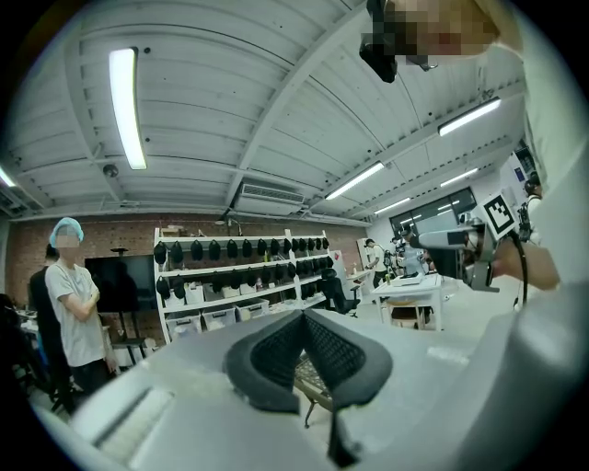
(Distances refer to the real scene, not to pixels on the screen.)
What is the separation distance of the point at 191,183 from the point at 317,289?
2.968m

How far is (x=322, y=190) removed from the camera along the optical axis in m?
3.014

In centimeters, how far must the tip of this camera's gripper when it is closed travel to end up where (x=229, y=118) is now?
186.4

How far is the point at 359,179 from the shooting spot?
214.7 cm

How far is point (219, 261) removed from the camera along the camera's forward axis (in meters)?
2.215

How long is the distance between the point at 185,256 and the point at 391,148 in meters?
3.827

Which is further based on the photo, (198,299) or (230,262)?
(230,262)

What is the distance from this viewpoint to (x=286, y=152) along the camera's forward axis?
5.967 ft

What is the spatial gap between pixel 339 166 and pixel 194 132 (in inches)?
88.38

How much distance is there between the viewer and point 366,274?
3929 mm

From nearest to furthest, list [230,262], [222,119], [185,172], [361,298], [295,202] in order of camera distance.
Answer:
[222,119], [185,172], [230,262], [295,202], [361,298]

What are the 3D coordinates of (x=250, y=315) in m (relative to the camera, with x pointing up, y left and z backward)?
(-1.029, 0.650, -1.683)

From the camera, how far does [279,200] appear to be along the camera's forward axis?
259.4 cm

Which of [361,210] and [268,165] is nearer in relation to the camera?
[268,165]

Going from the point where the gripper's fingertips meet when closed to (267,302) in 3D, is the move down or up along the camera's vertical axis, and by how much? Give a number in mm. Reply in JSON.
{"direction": "down", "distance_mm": 814}

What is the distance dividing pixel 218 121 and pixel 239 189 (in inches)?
47.00

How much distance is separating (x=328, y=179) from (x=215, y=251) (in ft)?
7.935

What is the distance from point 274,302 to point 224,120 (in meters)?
2.975

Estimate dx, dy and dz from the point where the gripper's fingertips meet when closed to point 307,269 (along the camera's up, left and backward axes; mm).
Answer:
(-473, -153, -2359)

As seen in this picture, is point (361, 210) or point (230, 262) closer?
point (230, 262)

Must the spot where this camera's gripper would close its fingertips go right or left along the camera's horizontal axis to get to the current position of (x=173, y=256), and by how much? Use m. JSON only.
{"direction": "left", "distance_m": 1.496}

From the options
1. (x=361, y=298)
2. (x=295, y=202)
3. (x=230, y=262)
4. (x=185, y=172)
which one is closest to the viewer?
(x=185, y=172)

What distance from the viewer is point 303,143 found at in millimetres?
1715

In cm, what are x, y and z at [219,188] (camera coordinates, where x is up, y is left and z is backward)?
(95.7, 145.9, -225.8)

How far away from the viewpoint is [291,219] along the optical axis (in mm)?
3461

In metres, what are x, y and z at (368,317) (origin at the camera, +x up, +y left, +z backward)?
(-1.522, -1.358, -2.338)

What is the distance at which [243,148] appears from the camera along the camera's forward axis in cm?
158.3
